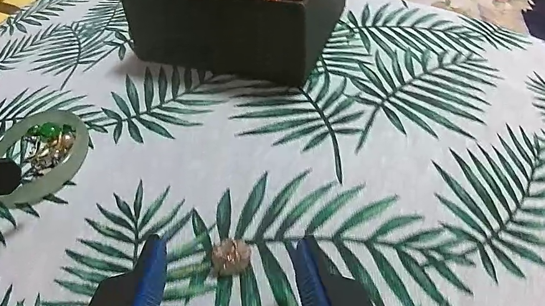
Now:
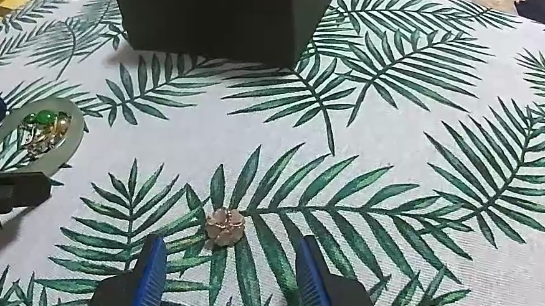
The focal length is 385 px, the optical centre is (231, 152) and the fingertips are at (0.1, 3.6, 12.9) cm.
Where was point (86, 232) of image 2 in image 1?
[91, 254]
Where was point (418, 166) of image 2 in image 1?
[424, 197]
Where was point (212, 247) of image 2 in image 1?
[217, 275]
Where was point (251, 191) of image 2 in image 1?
[257, 219]
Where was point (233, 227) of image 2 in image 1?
[239, 257]
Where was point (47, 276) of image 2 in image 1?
[52, 298]
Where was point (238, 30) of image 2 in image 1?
[247, 46]
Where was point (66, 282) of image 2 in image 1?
[71, 304]
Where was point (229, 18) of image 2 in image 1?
[238, 34]
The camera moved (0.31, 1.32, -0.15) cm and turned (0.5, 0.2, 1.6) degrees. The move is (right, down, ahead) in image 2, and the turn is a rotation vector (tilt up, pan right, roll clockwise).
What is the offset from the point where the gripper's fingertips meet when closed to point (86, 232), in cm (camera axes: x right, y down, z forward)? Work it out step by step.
Same point in image 1: (91, 254)
Lens distortion: too large to triangulate
Depth: about 16.1 cm
Right of the camera: about -6.5 cm
Down from the camera: about 3.6 cm
From the fingertips = (right, down, depth) - fingertips = (-6.5, 3.6, 16.1) - (0.1, 3.6, 12.9) = (-6.6, 0.0, 3.2) cm
Between the fingers? no
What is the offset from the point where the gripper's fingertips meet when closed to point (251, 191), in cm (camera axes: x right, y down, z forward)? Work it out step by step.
Same point in image 1: (257, 219)
Lens distortion: small
Corrected for the turn = (257, 219) rotated by (-0.5, -0.2, -1.6) degrees = (258, 222)
Disparity in y = 222 - 191 = 31 px
Pixels from centre = 222 - 152 = 70 px
Depth = (focal length * move down - pixels from centre * move ahead) / disparity = (385 * 1.32 - 70 * (-0.15)) / 31 = (508.2 - (-10.5)) / 31 = 518.7 / 31 = 16.7 cm
Right of the camera = (x - centre x) * depth / focal length = (251 - 231) * 16.7 / 385 = 0.9 cm
Down from the camera = (y - centre y) * depth / focal length = (191 - 152) * 16.7 / 385 = 1.7 cm
From the fingertips = (right, down, depth) - fingertips = (0.9, 1.7, 16.7) - (0.1, 3.6, 12.9) = (0.8, -1.9, 3.8) cm
Between the fingers? no
